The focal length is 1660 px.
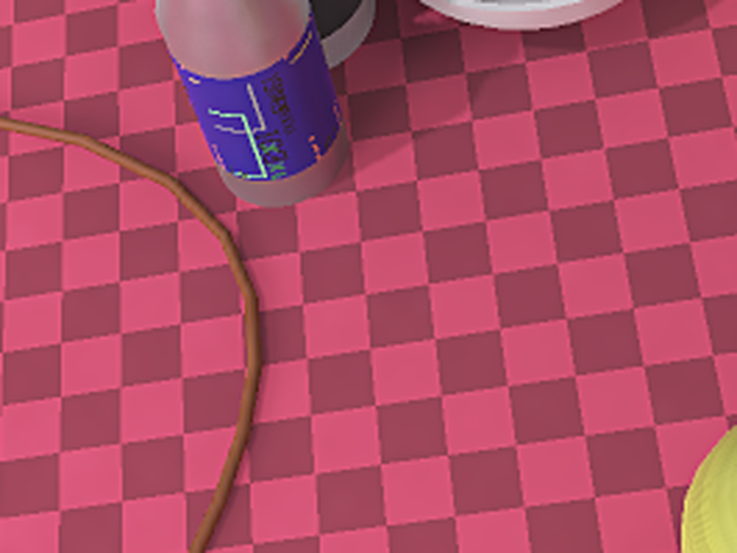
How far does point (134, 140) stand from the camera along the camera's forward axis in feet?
1.90

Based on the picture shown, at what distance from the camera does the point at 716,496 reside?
413 mm

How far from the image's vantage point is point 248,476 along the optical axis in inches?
19.70

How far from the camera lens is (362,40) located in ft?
1.92

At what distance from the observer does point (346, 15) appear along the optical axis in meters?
0.57
